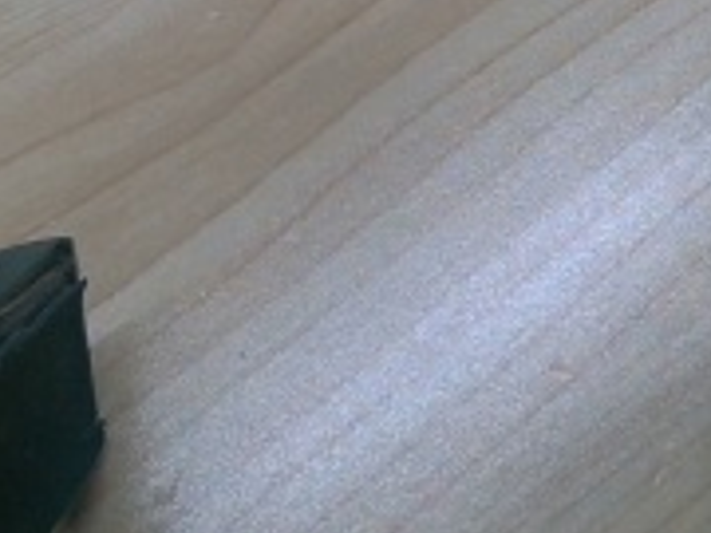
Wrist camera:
What depth does the camera see the point at (77, 215) at? Don't use digits.
Twelve centimetres
Using depth, how far is the point at (345, 179) from the point at (637, 515)? Don't use digits.
Six centimetres
Estimate the distance that separates the point at (286, 183) and the point at (77, 215). Don't use digits.
Three centimetres
Given the point at (286, 183) and the point at (294, 527), return the one farther from the camera.
The point at (286, 183)
In this photo, does the point at (630, 1) lie less than 7 centimetres from the point the shot was taken from? Answer yes or no.
No
